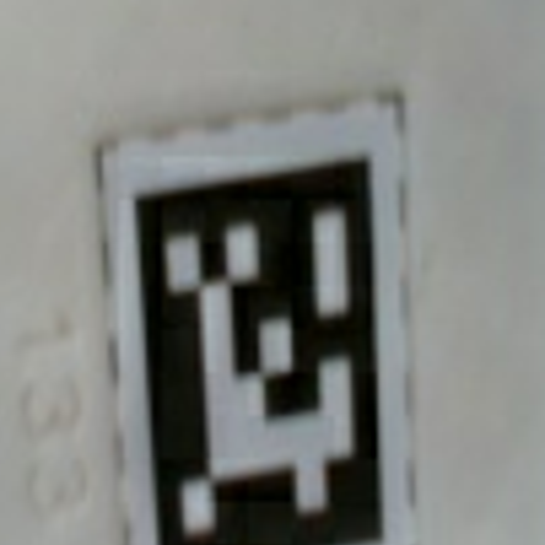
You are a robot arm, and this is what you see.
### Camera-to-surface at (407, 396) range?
8.0 centimetres

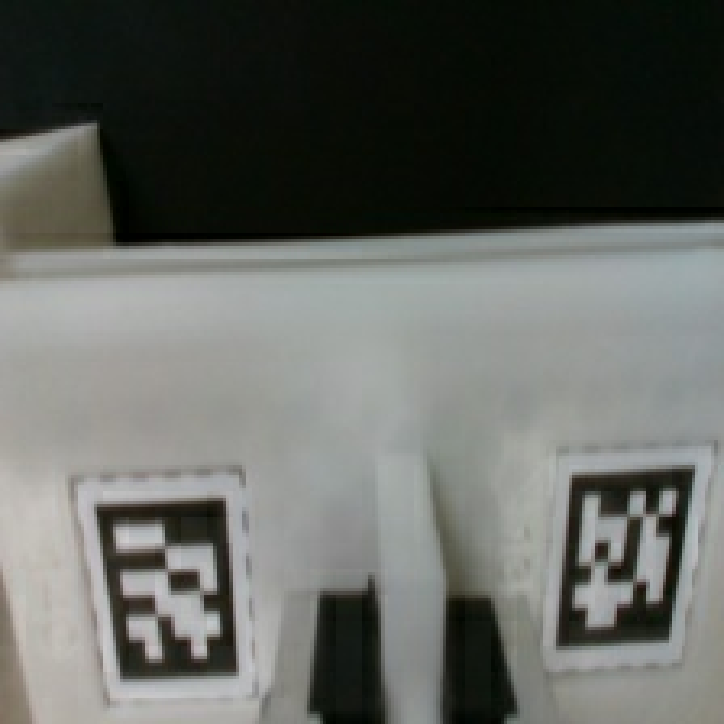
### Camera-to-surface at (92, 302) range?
9.6 centimetres

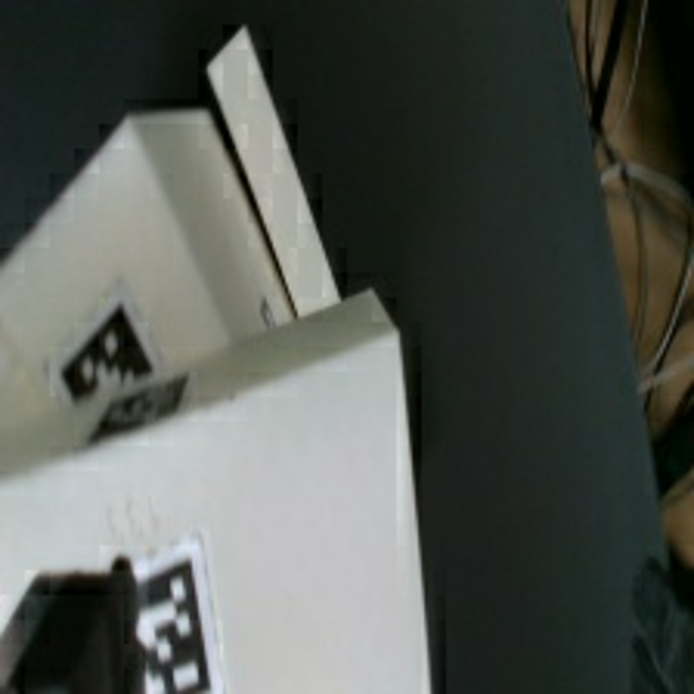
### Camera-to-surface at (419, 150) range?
26.8 centimetres

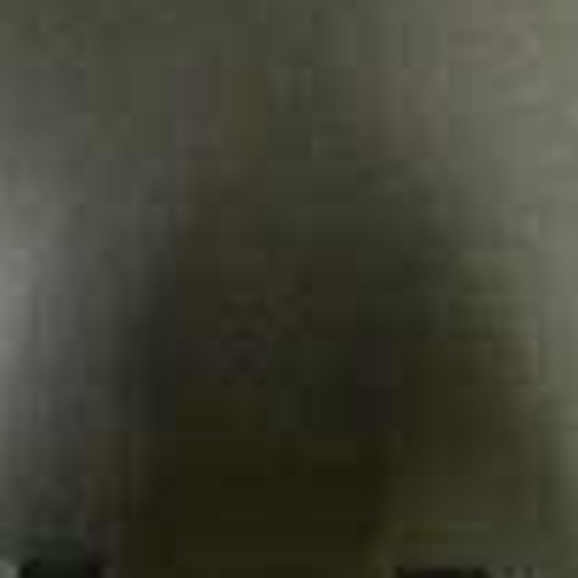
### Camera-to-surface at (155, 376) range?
8.8 centimetres

